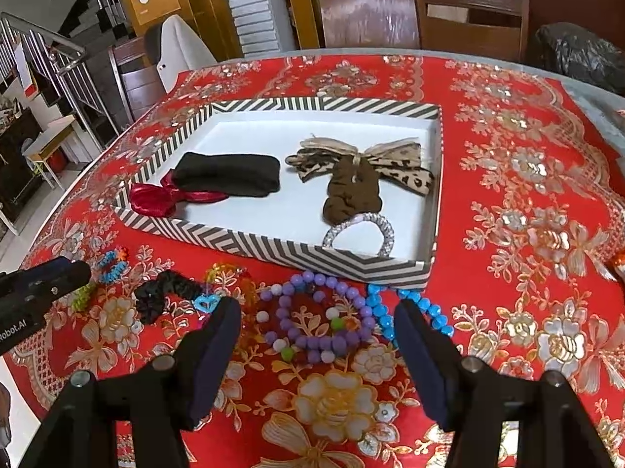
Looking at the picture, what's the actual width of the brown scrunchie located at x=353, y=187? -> 4.6 centimeters.
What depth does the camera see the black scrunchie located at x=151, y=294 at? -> 22.5 centimeters.
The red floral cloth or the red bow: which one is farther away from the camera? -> The red bow.
